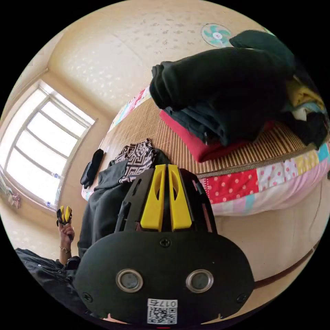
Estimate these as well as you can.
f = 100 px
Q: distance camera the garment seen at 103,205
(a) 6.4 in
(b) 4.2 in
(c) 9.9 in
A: (c)
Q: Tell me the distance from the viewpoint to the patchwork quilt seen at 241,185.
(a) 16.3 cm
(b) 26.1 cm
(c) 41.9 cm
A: (a)
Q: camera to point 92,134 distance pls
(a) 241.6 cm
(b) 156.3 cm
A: (b)
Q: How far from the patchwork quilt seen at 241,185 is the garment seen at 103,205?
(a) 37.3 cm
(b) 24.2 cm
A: (a)
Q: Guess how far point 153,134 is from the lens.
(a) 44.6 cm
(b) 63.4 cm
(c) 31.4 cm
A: (a)
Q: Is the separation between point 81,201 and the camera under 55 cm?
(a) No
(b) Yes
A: (a)
